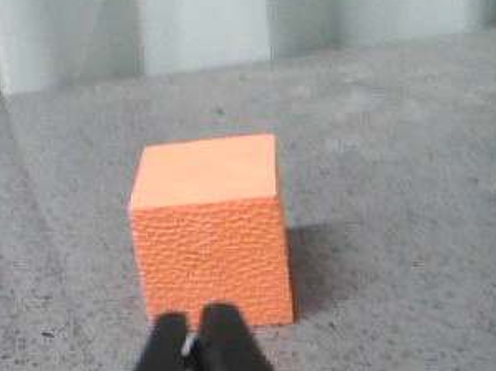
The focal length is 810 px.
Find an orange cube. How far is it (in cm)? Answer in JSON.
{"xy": [204, 206], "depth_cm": 30.9}
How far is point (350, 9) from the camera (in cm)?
66.9
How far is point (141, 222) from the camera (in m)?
0.314
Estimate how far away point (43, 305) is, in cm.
37.1
